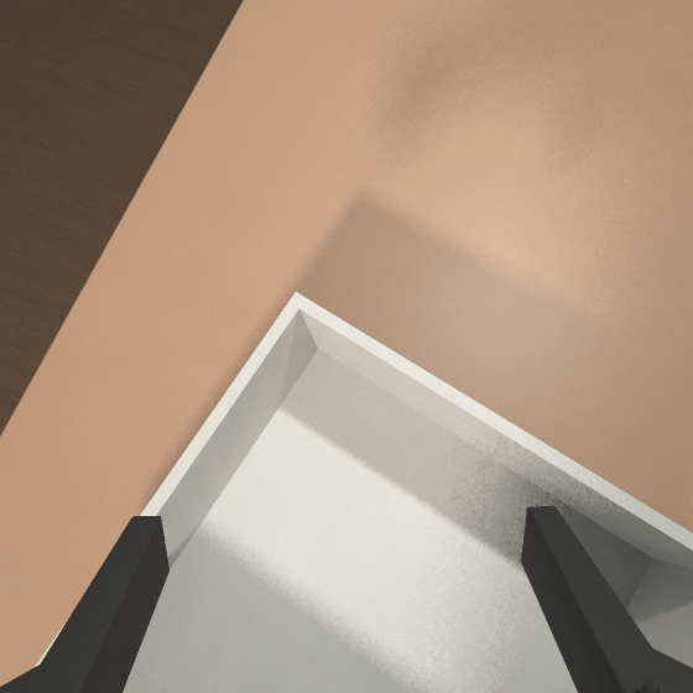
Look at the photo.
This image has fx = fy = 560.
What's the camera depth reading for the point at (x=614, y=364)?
29.8 cm
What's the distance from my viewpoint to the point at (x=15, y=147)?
144.9 cm
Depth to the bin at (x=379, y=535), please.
28.2 cm
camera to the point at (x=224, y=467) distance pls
27.0 cm
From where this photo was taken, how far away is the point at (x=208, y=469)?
24.9 cm
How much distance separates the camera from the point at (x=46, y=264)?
136.3 cm
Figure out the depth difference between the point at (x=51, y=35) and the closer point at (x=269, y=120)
118.2 cm
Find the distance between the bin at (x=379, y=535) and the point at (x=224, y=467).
8.4 cm
